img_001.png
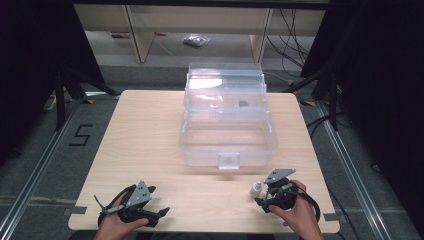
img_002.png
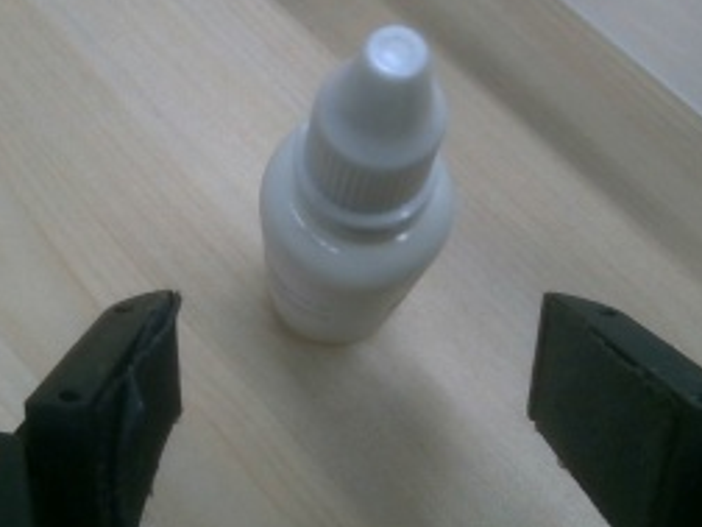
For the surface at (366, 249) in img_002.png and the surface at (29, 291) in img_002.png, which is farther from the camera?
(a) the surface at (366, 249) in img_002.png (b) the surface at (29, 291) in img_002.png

(b) the surface at (29, 291) in img_002.png

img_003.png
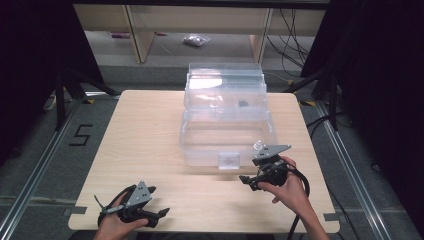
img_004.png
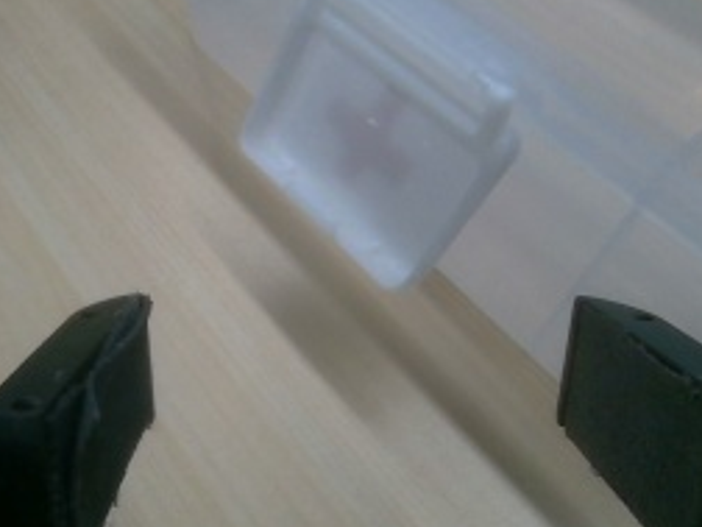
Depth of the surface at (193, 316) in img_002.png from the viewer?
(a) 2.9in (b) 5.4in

(b) 5.4in

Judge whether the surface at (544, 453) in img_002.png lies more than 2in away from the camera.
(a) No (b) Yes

(b) Yes

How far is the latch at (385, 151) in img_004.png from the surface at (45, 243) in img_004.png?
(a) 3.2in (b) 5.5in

(b) 5.5in

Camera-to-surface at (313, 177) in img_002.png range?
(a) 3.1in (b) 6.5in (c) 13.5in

(a) 3.1in

